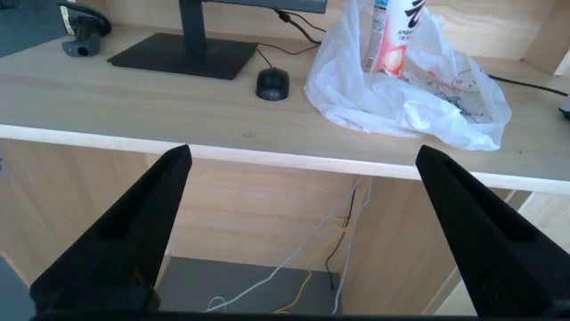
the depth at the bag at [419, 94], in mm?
313 mm
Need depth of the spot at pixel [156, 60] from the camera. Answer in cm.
51.2 cm
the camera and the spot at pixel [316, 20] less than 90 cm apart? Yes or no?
yes
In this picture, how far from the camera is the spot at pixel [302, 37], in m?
0.709 m
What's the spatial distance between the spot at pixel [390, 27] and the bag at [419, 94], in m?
0.142 m
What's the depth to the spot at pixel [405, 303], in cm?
62.2 cm
